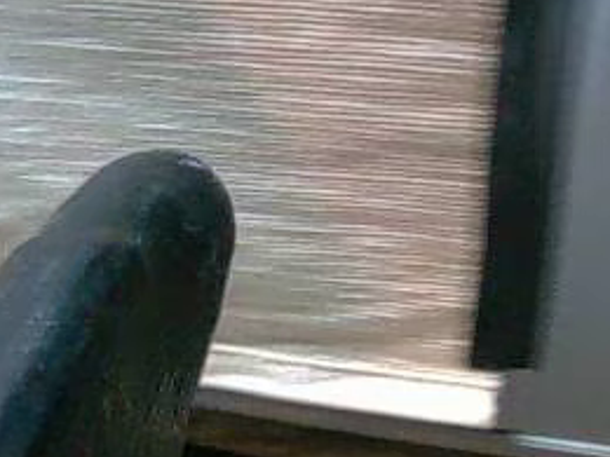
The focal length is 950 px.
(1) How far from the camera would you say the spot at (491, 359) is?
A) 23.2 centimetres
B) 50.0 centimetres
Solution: A)
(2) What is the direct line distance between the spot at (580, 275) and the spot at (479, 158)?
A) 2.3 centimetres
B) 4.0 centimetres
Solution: B)
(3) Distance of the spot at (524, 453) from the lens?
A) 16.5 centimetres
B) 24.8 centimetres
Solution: B)
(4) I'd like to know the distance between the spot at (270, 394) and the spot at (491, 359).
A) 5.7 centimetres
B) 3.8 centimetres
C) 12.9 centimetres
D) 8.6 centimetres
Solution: A)
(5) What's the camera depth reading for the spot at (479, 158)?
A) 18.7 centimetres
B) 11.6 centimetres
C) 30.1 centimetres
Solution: A)
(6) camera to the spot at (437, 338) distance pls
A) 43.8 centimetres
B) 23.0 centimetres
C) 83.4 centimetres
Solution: B)
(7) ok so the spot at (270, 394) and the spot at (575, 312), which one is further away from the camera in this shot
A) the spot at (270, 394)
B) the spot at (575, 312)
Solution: A)
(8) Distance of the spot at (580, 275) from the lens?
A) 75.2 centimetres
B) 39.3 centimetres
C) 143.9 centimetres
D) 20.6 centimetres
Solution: D)
